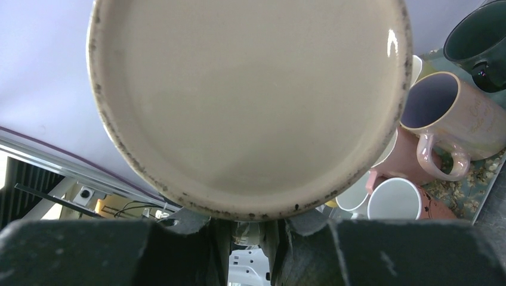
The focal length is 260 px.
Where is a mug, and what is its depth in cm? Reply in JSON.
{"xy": [452, 115], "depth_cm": 31.6}
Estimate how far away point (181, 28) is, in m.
0.081
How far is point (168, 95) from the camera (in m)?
0.082
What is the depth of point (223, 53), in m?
0.082
